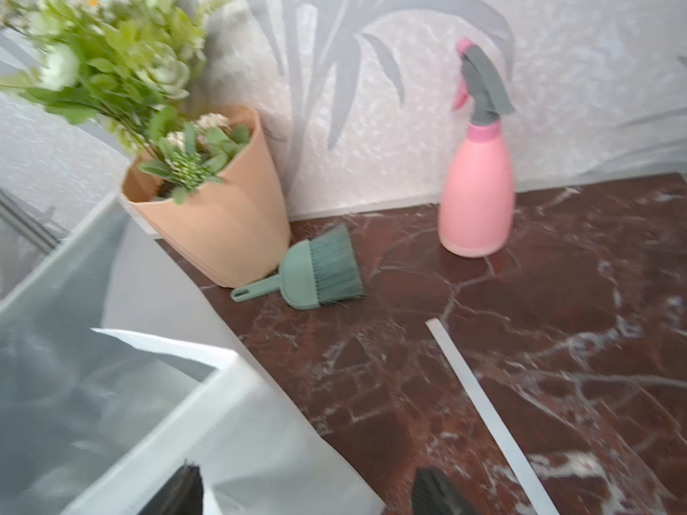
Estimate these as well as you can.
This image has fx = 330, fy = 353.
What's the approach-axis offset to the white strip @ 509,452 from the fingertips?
Around 145 millimeters forward.
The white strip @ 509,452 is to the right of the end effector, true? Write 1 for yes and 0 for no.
1
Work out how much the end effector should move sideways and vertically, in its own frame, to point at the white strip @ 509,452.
It's 180 millimeters right and 166 millimeters down.
